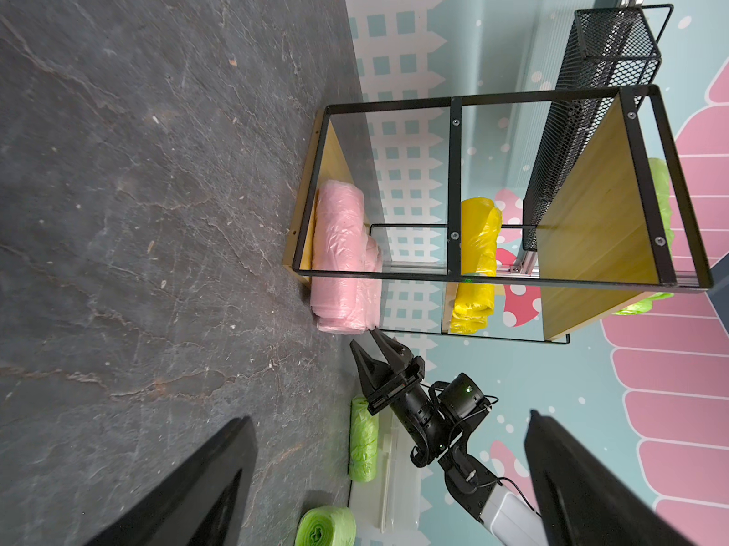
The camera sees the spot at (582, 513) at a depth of six centimetres.
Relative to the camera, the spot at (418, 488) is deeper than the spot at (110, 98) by forty-three centimetres.
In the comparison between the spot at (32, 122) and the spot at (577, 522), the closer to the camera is the spot at (577, 522).
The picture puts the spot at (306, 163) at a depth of thirty-six centimetres.
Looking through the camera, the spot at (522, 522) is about forty centimetres away.
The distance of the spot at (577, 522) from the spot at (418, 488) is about sixty-two centimetres.
